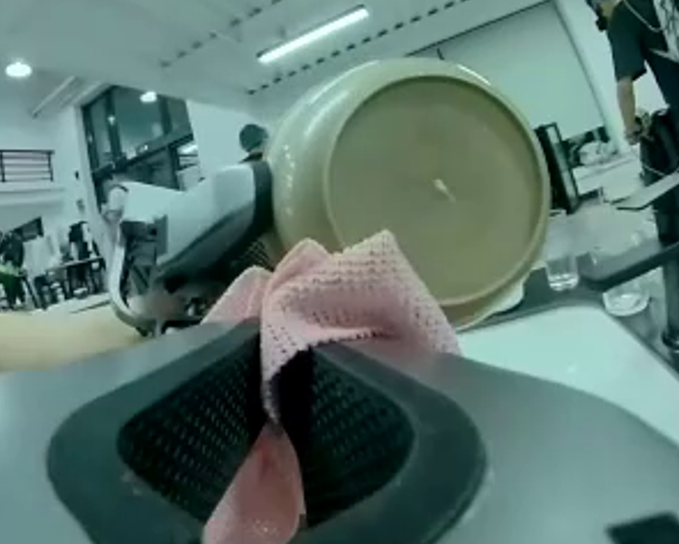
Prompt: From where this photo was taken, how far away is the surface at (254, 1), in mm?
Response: 2354

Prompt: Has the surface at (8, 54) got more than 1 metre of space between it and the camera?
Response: Yes

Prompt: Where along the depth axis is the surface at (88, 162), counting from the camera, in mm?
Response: 4313

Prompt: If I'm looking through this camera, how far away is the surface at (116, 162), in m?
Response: 4.359

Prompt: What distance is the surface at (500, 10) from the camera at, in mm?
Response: 3354

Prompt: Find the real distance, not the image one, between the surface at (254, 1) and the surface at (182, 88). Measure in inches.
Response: 57.0

